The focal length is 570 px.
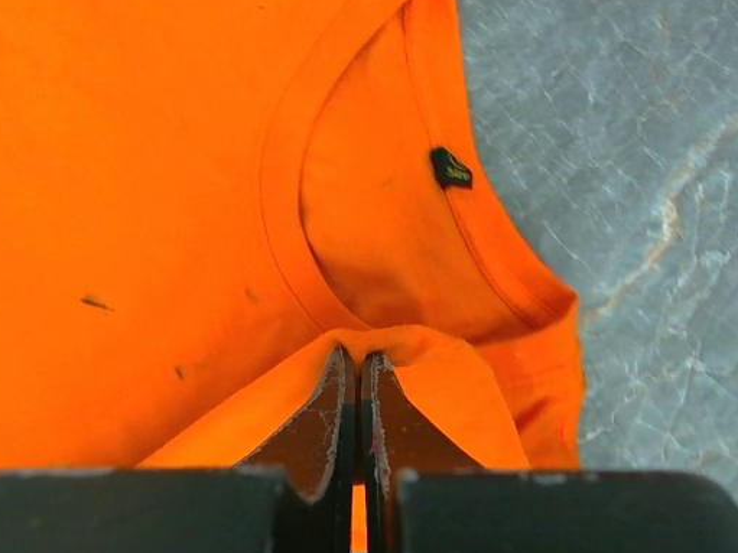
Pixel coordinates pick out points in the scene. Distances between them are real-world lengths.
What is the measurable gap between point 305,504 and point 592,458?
0.241 metres

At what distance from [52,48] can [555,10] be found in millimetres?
219

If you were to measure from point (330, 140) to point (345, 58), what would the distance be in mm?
35

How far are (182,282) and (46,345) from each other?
0.214 ft

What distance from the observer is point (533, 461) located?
23.9 cm

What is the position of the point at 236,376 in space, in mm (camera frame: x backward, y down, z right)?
(-244, 43, -58)

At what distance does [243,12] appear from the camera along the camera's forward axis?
0.243 m

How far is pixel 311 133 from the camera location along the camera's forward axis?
0.243 m

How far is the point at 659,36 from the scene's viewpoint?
251mm

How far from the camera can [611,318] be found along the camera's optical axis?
9.84 inches

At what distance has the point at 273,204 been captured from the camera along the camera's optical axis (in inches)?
9.56

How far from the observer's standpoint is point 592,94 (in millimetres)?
250

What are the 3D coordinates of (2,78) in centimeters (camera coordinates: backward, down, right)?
(-24.1, -8.5, -15.7)

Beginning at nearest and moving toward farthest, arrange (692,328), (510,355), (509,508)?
(509,508)
(510,355)
(692,328)

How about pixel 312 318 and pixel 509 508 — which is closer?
pixel 509 508

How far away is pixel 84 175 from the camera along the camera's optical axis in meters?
0.242

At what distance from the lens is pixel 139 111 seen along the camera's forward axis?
242mm

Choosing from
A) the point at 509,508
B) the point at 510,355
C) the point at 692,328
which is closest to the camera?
the point at 509,508

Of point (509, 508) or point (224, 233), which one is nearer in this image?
point (509, 508)

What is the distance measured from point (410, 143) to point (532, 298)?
0.278 ft

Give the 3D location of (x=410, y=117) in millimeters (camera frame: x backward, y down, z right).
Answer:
(-240, -67, 18)

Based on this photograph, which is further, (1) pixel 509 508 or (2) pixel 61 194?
(2) pixel 61 194

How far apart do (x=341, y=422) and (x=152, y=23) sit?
0.216 meters
